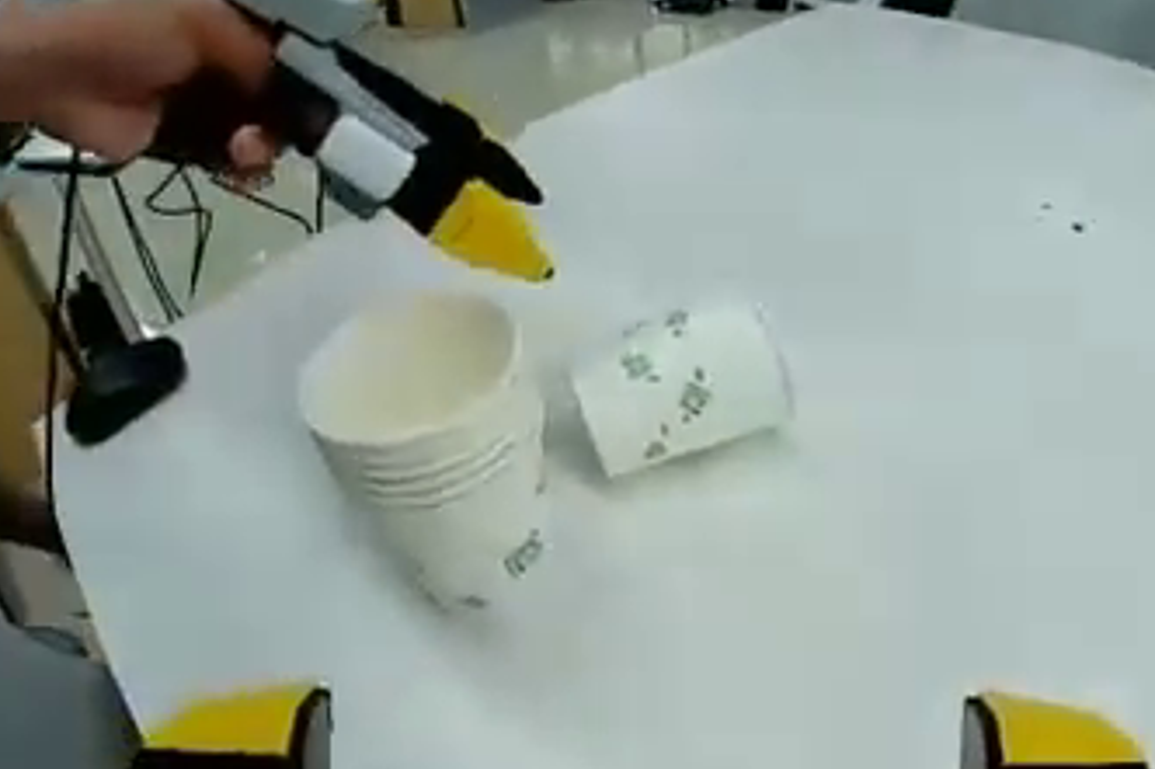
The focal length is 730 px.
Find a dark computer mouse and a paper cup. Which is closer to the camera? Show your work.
Dark computer mouse: pixel (137, 374), depth ~ 39.8 cm
Paper cup: pixel (694, 377), depth ~ 29.1 cm
Depths: 29.1 < 39.8
Answer: paper cup
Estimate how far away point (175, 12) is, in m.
0.195
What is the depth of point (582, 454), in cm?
33.6
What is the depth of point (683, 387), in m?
0.290
